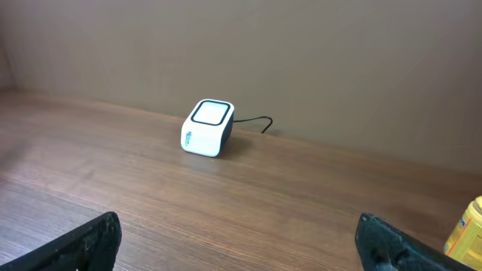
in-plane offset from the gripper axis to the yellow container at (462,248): Right: 0.279 meters, down: 0.185 meters.
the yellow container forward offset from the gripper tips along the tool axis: 0.147 meters.
